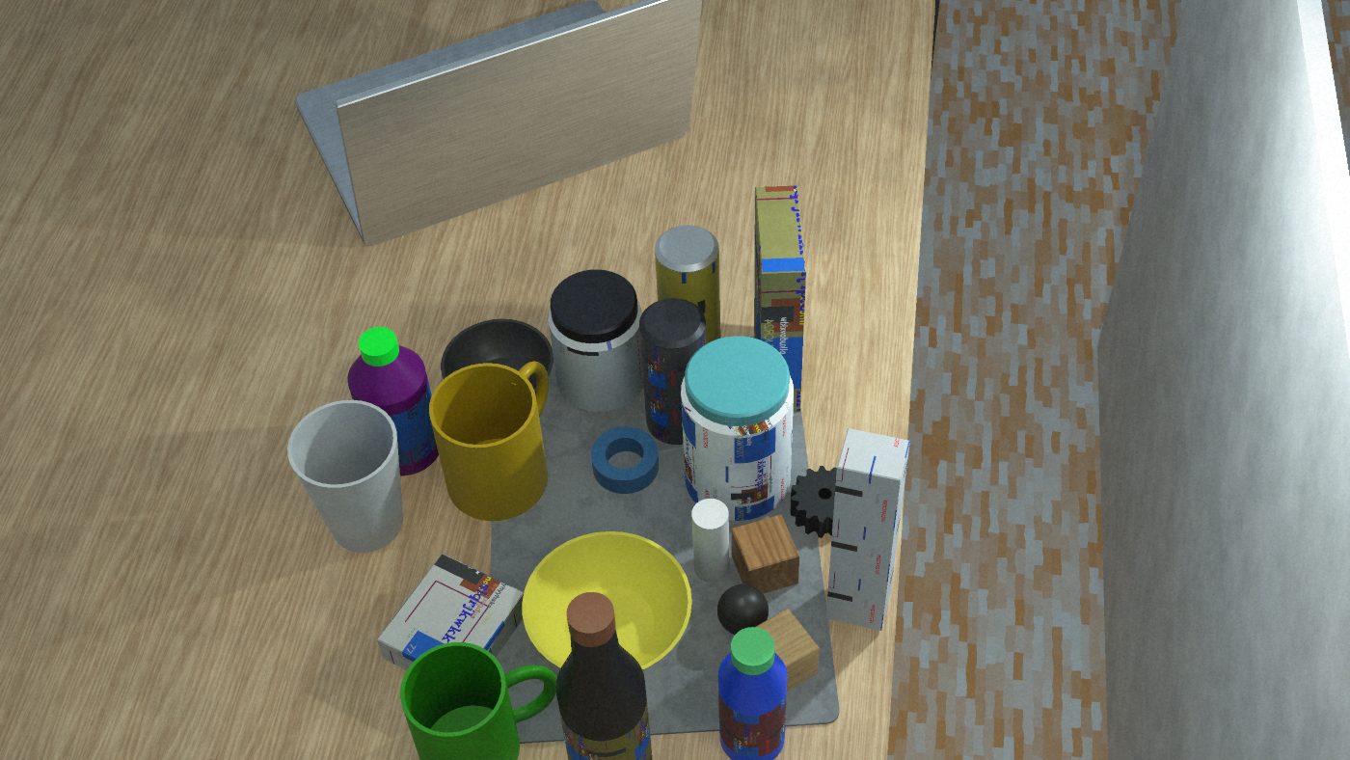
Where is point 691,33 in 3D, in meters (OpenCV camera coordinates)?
(0.015, -0.314, 1.509)

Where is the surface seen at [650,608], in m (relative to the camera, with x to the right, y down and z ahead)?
(-0.019, 0.178, 1.305)

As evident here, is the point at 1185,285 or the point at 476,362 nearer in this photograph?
the point at 476,362

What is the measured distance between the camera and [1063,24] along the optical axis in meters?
2.911

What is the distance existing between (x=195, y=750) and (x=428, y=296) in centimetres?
47.0

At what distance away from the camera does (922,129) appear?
64.78 inches

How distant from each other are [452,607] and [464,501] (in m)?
0.106

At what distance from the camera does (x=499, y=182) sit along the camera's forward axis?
157.4 cm

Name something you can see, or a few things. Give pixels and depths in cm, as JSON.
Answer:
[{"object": "bottle", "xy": [601, 688], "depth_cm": 108.2}]

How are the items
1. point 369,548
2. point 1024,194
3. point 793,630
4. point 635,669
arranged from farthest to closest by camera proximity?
point 1024,194, point 369,548, point 793,630, point 635,669

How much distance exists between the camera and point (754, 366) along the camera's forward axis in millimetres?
1279

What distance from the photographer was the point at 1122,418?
2159 mm

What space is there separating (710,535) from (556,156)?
1.549 ft

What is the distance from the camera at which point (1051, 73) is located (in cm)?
283.2

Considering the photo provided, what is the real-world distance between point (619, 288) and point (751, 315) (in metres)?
0.167

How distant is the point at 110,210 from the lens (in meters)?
1.611

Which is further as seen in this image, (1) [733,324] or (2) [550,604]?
(1) [733,324]

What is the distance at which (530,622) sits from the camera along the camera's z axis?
1.269 meters
